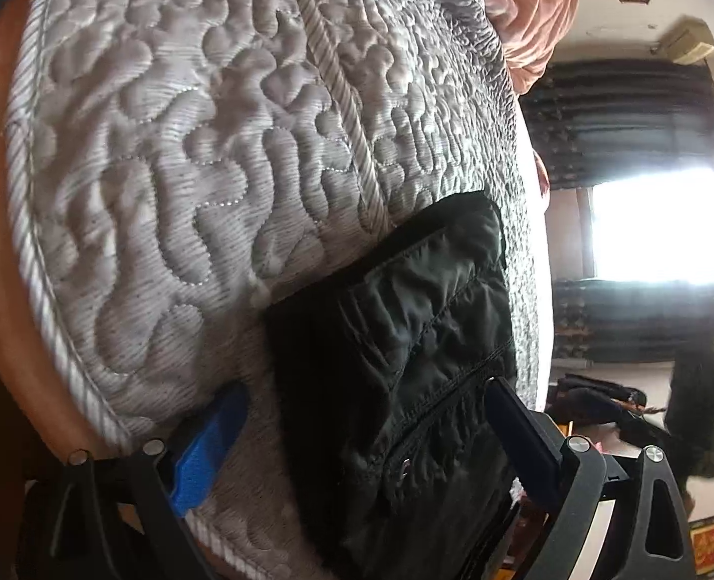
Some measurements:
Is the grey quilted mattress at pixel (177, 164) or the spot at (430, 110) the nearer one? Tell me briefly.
Should be the grey quilted mattress at pixel (177, 164).
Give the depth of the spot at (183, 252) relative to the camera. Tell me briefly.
It's about 8.1cm away.
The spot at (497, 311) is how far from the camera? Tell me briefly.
About 17.5cm from the camera.
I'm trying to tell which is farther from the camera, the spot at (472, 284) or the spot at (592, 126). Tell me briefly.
That's the spot at (592, 126).
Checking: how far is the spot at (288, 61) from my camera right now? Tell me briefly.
The camera is 11.1cm from the spot at (288, 61).
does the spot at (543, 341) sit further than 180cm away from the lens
No.
